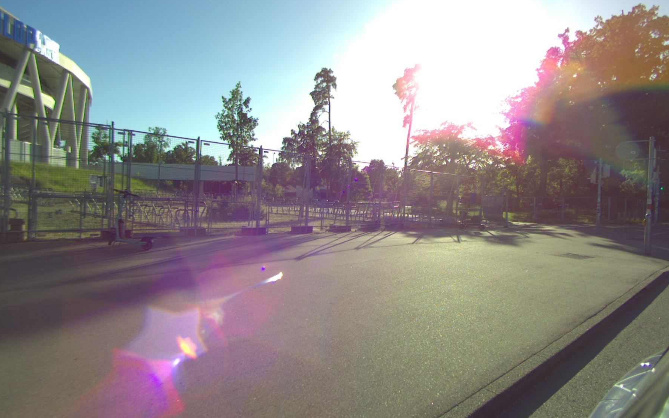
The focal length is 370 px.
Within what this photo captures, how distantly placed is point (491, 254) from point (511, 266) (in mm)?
1572

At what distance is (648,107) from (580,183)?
1153 inches

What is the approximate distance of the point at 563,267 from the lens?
25.2ft

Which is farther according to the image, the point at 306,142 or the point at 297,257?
the point at 306,142

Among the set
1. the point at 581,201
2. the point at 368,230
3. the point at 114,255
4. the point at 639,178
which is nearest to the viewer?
the point at 114,255

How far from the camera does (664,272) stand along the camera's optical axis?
780cm

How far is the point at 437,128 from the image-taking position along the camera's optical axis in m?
45.3

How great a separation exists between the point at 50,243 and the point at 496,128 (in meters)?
44.3

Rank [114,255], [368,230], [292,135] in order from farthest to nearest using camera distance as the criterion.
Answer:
[292,135] → [368,230] → [114,255]

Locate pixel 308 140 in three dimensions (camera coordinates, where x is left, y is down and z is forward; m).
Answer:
(5.13, -12.94, 72.19)

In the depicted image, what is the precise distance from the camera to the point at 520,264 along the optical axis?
26.0 feet

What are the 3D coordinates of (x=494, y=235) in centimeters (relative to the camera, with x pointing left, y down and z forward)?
(-587, 93, 1380)

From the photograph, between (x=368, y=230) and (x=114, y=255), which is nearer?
(x=114, y=255)

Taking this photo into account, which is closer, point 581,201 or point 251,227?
point 251,227

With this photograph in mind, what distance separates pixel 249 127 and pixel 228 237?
29.6ft

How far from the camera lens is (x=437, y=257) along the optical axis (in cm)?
828

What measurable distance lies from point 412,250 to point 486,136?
120ft

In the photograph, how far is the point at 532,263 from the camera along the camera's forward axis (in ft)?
26.5

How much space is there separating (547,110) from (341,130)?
34156 millimetres

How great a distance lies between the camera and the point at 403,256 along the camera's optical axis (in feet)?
26.8

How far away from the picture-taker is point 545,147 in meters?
38.6

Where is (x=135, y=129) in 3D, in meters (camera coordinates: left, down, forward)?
(5.13, -1.96, 9.44)

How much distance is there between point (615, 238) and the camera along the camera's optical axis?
14822 millimetres
